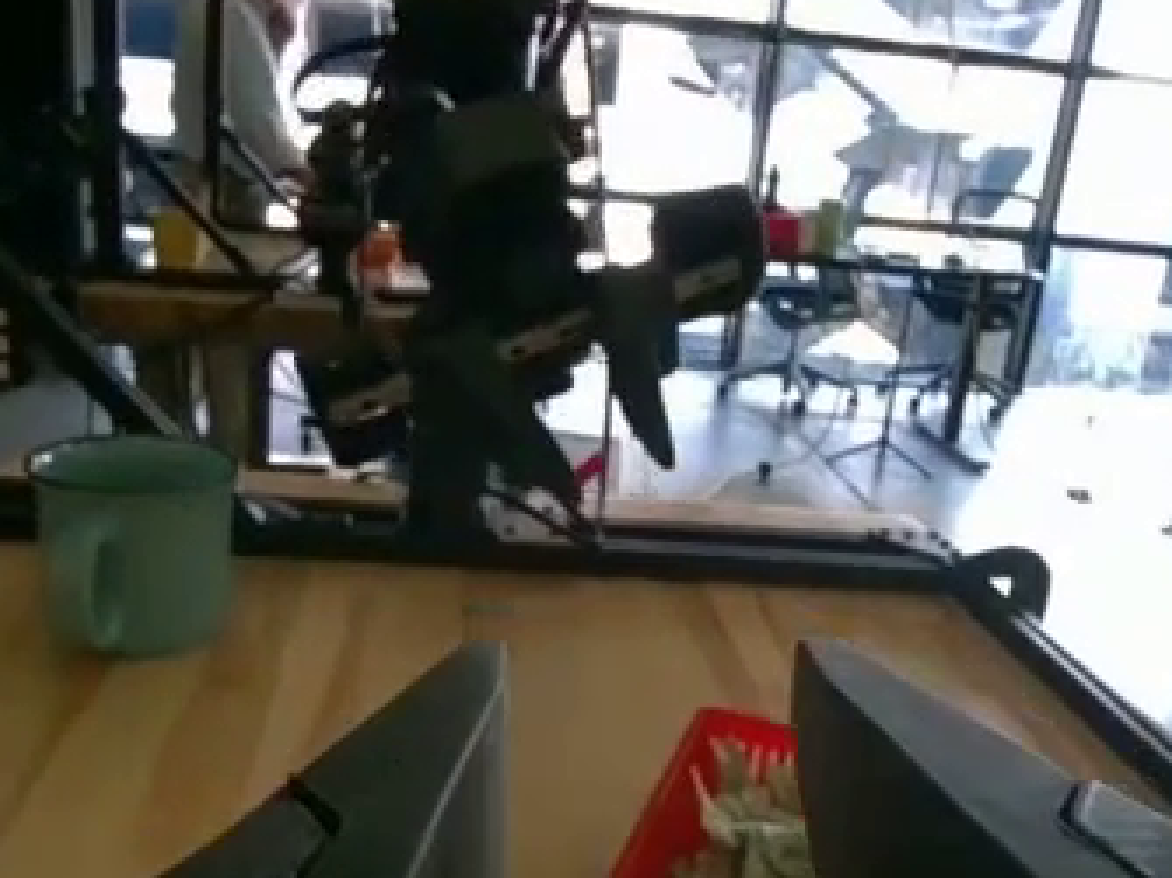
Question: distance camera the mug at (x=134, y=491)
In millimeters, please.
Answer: 579

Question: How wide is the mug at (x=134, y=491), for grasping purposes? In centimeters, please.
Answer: 9.3

